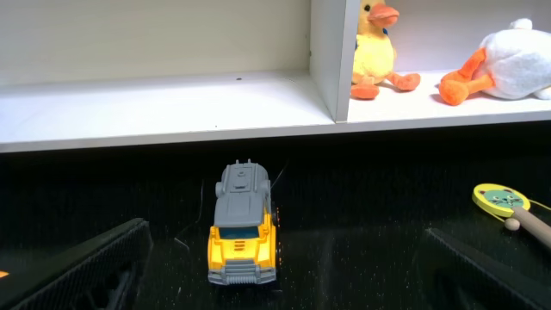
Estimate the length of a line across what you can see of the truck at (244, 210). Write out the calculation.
Physical size ≈ 10.9 cm
Edge pixels: (244, 163), (244, 283)
Apparent size = 283 - 163 = 120 px
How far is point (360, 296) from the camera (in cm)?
23.4
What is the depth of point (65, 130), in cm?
31.2
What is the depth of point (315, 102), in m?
0.342
